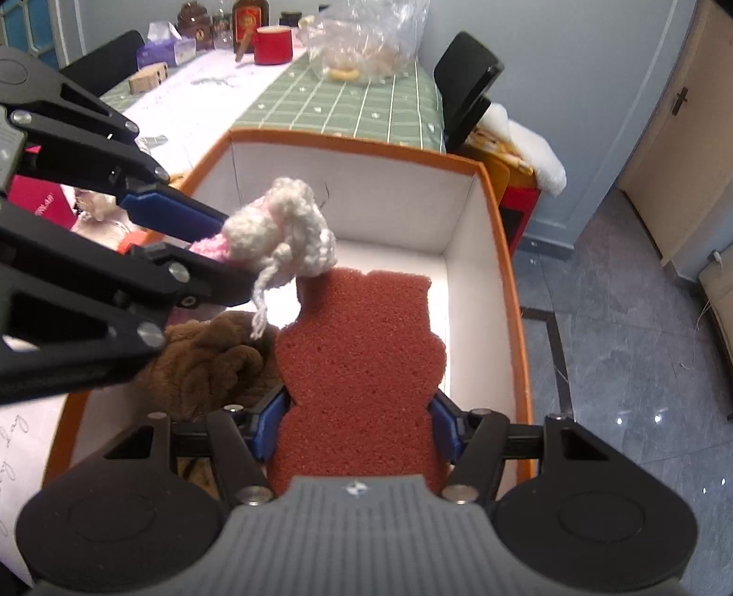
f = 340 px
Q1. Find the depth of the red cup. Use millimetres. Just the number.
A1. 617

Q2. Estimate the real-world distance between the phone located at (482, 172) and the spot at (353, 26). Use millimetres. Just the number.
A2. not in frame

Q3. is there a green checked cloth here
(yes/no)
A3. yes

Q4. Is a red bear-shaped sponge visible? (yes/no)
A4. yes

